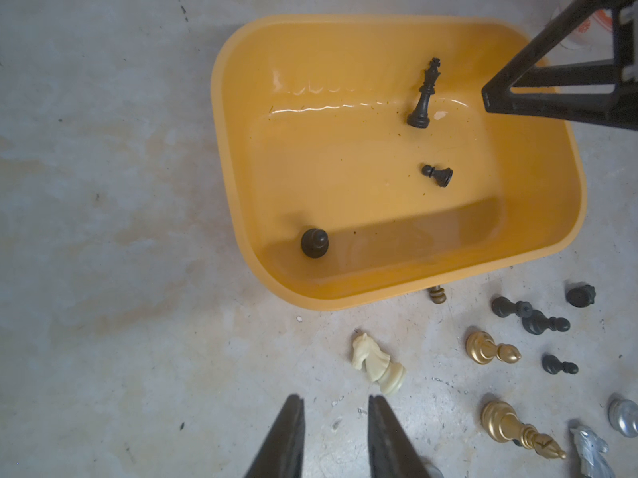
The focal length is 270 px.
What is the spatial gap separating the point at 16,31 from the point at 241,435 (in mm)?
300

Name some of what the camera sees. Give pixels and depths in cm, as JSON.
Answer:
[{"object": "shallow plastic storage box", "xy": [252, 185], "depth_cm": 20.2}, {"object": "mottled beige table", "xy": [81, 248], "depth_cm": 18.0}]

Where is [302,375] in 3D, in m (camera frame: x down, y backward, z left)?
(0.093, -0.191, 0.012)

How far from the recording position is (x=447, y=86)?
236 millimetres

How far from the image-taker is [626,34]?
103 millimetres

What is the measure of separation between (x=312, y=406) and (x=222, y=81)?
0.662 feet

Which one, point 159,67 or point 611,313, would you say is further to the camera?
point 611,313

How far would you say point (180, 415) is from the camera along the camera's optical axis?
0.17 meters

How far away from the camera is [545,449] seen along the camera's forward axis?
0.546 feet

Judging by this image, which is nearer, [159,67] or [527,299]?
[159,67]

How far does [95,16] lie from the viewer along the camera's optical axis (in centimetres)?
20.8

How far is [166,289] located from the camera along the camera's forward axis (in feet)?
0.61

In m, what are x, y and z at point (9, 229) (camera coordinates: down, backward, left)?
(-0.005, -0.175, 0.194)

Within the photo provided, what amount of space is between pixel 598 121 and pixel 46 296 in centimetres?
31.3

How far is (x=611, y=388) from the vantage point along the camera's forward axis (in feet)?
0.79

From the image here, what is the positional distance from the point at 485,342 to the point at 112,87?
1.100 feet

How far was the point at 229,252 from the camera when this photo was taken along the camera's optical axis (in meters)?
0.20

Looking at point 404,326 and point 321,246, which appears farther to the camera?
point 404,326
